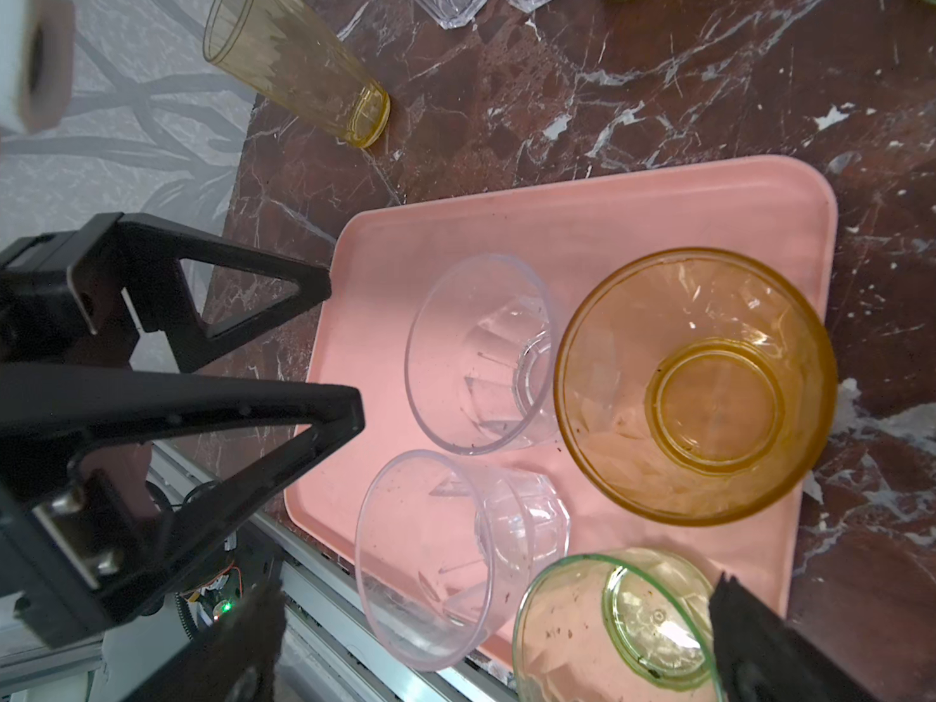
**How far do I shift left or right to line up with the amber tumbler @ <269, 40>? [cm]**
16.6 cm to the left.

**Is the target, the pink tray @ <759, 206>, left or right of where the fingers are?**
That's right.

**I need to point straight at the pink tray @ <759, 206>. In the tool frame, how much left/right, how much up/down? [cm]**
It's 13.7 cm to the right and 5.3 cm up.

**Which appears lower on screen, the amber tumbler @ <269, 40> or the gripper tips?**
In the image, the gripper tips appear lower than the amber tumbler @ <269, 40>.

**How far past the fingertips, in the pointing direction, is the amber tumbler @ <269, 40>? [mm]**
338 mm from the fingertips.

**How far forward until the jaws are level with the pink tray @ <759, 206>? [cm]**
16.0 cm ahead.

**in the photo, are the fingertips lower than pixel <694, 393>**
Yes.

